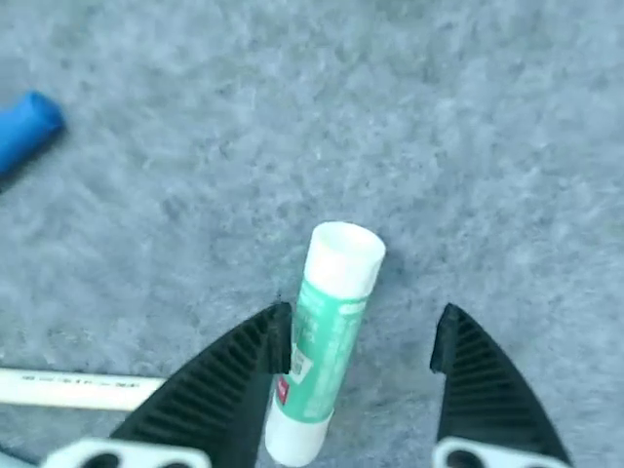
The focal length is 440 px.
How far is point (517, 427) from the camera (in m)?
0.082
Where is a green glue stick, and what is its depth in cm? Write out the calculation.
Pixel: (327, 332)
Edge pixels: (290, 335), (350, 354)
Size in the image = √((350 − 290)² + (354 − 335)²) = 63 px
Actual size ≈ 1.8 cm
Distance from the camera = focal length × actual size ÷ size in the image = 440 × 1.8 ÷ 63 = 12.6 cm
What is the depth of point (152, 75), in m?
0.107
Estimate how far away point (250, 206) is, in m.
0.121
